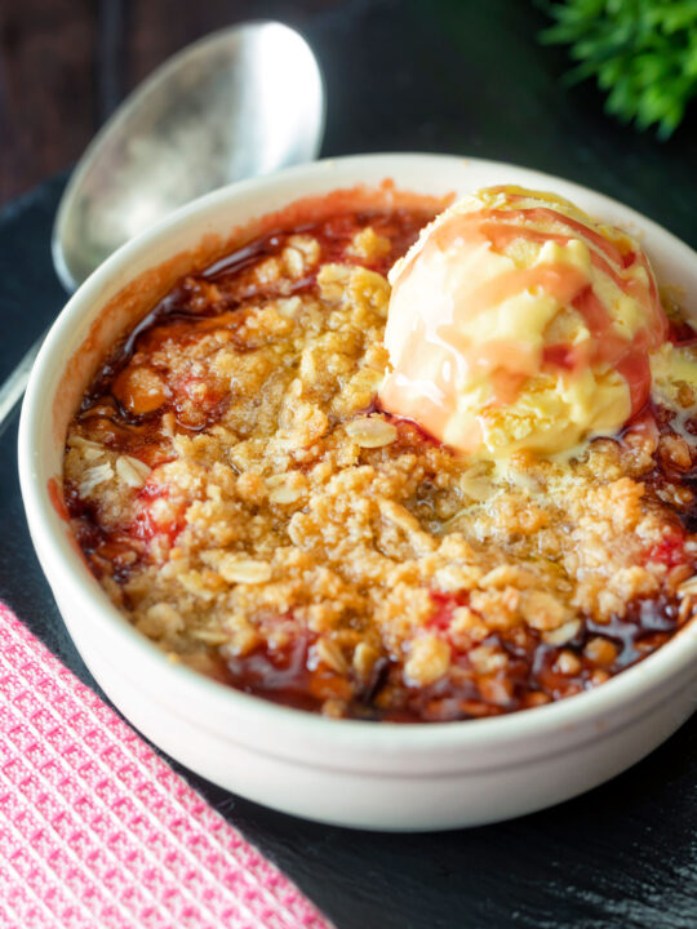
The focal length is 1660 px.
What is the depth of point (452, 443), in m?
0.27
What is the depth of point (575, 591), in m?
0.26
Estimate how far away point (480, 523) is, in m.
0.26
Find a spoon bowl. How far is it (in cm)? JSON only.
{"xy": [191, 138], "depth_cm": 35.9}
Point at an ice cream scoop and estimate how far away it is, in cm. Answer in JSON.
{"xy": [519, 327], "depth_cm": 26.5}
